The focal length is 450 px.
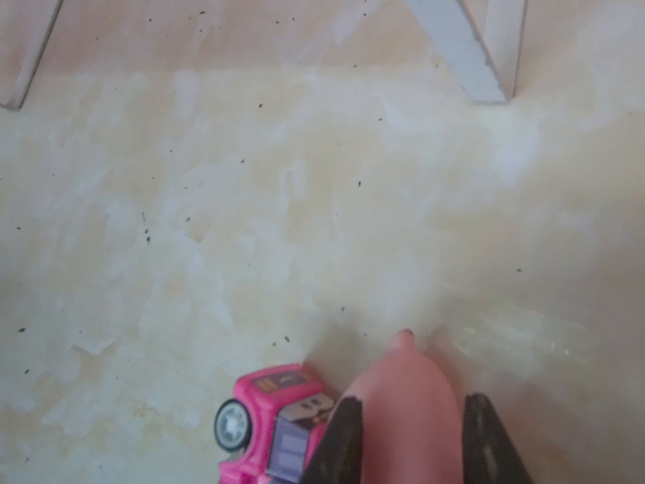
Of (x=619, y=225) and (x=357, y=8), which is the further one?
(x=357, y=8)

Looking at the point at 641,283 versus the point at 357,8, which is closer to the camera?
the point at 641,283

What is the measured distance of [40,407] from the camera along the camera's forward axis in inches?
8.77

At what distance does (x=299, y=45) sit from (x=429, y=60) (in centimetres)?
5.9

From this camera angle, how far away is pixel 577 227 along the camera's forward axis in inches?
4.30

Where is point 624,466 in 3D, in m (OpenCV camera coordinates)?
(0.069, 0.047, 0.099)

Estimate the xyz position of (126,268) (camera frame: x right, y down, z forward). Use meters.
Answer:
(-0.079, 0.008, 0.210)

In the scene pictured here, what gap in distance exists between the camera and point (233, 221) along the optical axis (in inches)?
7.09

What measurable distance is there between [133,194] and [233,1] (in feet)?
0.304

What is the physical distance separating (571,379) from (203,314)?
127 millimetres

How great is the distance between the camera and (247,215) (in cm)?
17.7

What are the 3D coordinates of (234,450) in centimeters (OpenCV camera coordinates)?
(-2.0, 4.7, 12.7)

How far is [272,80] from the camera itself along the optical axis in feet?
0.595

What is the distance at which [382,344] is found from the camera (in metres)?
0.137

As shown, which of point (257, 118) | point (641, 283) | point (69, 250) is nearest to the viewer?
point (641, 283)

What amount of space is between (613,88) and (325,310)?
0.106 metres

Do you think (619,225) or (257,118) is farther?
(257,118)

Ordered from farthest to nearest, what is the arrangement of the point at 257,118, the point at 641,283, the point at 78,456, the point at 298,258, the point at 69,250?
the point at 69,250, the point at 78,456, the point at 257,118, the point at 298,258, the point at 641,283

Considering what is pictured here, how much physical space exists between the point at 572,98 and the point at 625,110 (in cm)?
1.4

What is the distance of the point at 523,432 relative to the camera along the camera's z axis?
11.2 cm

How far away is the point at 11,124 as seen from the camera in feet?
0.962

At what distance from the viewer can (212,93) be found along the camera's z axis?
201mm

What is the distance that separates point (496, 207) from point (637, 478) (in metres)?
0.067
